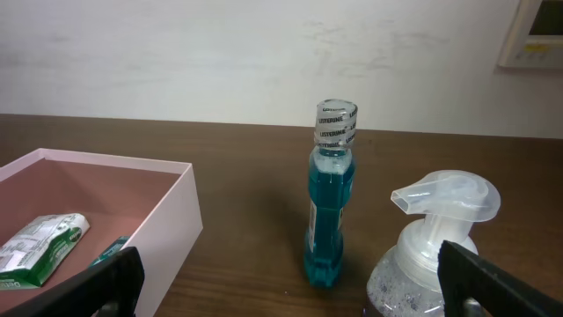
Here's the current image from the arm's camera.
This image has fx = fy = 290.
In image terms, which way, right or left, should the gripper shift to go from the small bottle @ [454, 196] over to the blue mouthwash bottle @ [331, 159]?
left
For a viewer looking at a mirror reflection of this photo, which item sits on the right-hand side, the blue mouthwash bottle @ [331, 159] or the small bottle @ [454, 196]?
the blue mouthwash bottle
